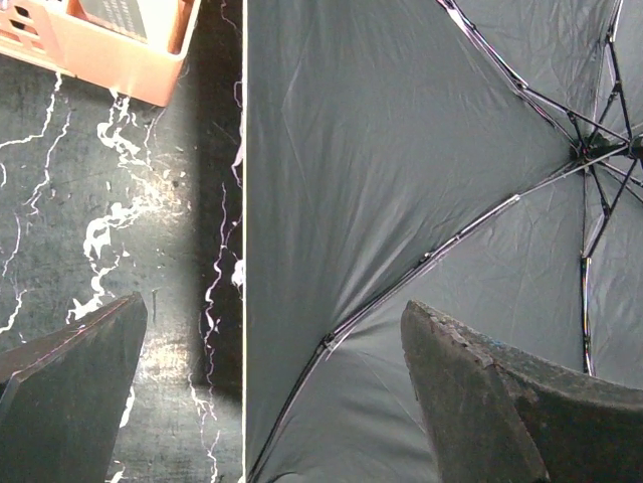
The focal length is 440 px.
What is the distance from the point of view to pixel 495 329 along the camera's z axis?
1.435 ft

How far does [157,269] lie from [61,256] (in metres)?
0.065

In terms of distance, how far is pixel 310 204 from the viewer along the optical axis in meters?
0.356

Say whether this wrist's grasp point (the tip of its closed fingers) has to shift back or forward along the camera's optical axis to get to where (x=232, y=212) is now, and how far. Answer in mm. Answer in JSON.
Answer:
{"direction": "forward", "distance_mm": 181}

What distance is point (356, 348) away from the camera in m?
0.375

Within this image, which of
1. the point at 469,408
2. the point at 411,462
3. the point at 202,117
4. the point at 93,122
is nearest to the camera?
the point at 469,408

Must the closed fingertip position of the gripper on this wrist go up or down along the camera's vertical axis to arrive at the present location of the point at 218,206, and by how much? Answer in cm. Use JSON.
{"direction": "up", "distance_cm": 4.6}

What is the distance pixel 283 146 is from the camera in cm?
34.5

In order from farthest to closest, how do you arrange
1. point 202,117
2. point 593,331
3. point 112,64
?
point 593,331 > point 202,117 > point 112,64

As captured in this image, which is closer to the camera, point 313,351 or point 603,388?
point 603,388

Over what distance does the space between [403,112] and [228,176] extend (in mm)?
169

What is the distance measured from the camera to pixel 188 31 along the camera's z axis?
0.234 metres

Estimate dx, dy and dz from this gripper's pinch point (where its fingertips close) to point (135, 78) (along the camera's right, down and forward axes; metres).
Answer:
(-0.100, -0.122, 0.116)

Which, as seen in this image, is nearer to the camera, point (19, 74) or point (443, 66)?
point (19, 74)

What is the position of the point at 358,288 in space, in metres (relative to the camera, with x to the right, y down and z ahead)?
(0.030, 0.040, 0.375)

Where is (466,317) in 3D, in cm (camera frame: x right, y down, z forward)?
(13.5, 7.1, 42.2)

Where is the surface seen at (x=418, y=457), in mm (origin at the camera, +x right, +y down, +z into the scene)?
(88, 197, 403)

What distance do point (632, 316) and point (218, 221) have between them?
18.78 inches

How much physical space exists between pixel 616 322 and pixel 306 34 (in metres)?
0.449

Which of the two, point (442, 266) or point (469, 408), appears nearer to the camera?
point (469, 408)

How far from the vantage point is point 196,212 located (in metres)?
0.318

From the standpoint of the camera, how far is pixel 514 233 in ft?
1.461

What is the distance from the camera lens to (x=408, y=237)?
1.297ft

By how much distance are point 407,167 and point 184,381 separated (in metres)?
0.258

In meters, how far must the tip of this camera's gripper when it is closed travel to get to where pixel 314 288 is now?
0.211

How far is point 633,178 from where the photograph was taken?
0.514m

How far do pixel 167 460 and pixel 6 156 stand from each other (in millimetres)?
243
